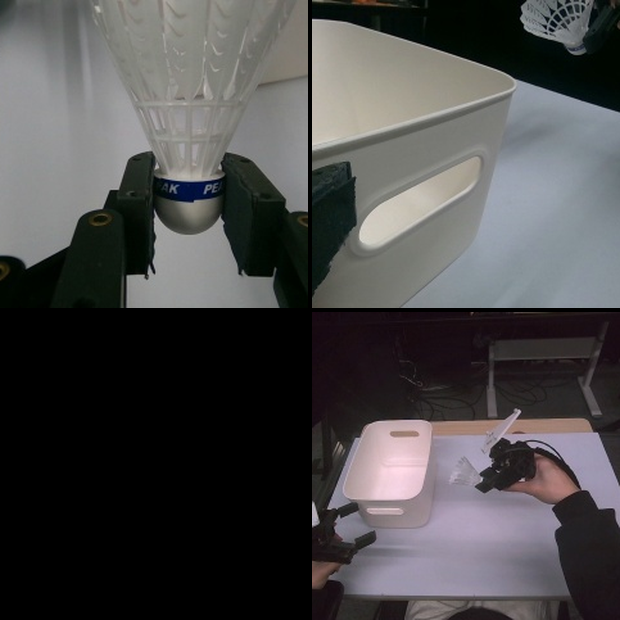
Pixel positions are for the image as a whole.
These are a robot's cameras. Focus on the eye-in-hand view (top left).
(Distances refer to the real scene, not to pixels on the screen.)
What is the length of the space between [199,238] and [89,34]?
0.28 m

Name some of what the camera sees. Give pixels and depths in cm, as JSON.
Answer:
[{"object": "shuttlecock", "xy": [190, 97], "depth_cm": 6.5}]

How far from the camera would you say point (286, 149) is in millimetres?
280

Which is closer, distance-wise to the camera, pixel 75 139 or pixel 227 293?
pixel 227 293

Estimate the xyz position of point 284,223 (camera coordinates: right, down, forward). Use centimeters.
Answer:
(3.3, 1.8, 6.9)

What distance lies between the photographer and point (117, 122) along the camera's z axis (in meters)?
0.30

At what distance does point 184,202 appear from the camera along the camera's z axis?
8.0 centimetres

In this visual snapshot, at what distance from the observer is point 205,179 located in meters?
0.08

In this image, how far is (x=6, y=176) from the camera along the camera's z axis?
0.950 feet

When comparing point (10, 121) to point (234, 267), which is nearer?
point (234, 267)

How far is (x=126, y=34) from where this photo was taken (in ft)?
0.20

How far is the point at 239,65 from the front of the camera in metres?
0.06

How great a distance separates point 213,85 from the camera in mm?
63

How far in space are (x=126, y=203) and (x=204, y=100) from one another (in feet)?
0.11

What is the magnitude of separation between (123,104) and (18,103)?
0.12 metres

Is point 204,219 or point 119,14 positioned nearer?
point 119,14

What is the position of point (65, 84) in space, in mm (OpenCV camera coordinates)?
(-102, -81, 326)
